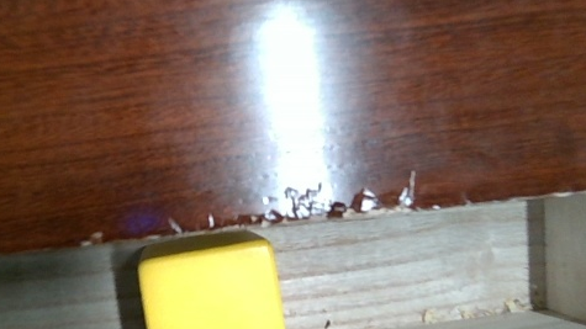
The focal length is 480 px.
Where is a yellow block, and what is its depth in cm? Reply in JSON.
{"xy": [211, 295], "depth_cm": 17.1}
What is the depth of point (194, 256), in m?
0.170
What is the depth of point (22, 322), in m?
0.212
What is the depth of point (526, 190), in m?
0.144
